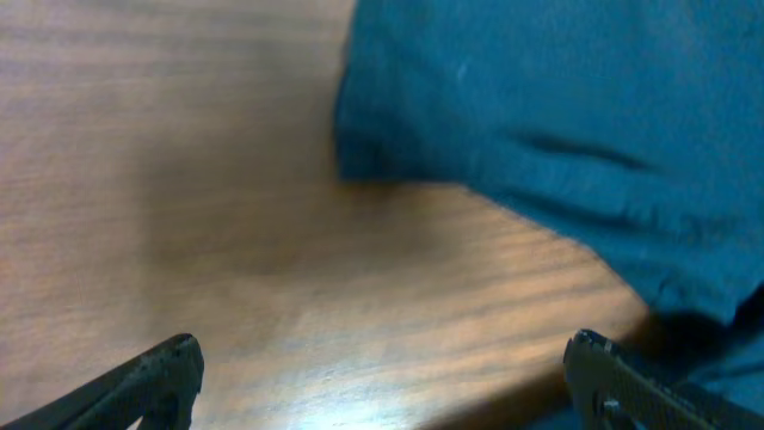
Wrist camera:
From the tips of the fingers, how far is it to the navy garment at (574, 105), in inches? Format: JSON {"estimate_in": 6.9}
